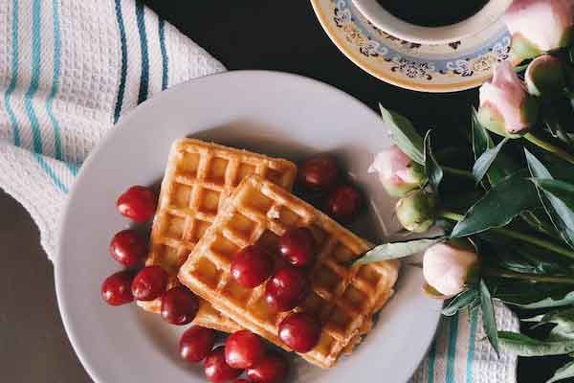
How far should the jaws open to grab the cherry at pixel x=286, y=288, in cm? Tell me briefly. Something like 2.4 centimeters.
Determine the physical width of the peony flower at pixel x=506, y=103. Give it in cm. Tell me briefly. About 3.6 centimeters.
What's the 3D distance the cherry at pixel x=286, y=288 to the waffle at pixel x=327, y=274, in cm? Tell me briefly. I get 4.5 centimeters.
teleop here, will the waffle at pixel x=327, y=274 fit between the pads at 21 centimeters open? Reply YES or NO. YES.
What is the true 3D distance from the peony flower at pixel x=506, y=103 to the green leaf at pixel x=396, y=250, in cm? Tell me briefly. approx 11.8 centimeters
